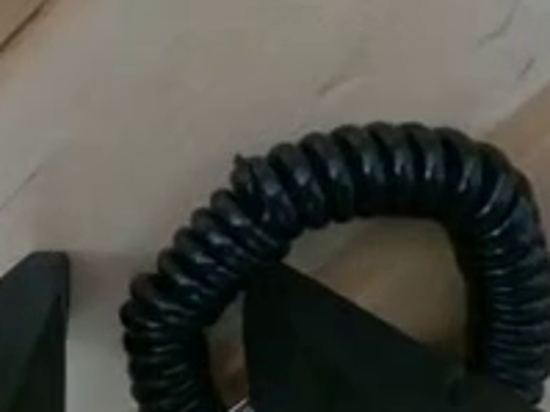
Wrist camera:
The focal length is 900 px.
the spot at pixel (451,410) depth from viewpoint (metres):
0.07
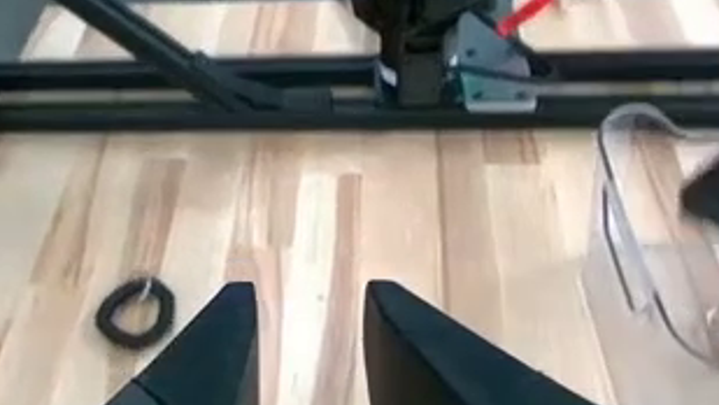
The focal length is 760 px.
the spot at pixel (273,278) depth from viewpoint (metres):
0.49
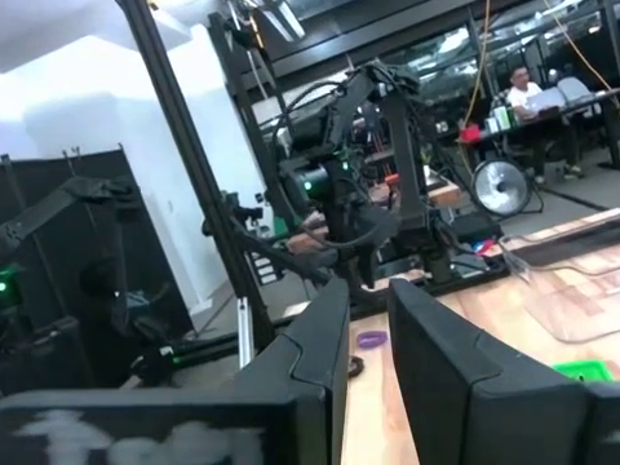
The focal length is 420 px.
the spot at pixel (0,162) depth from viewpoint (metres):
2.70
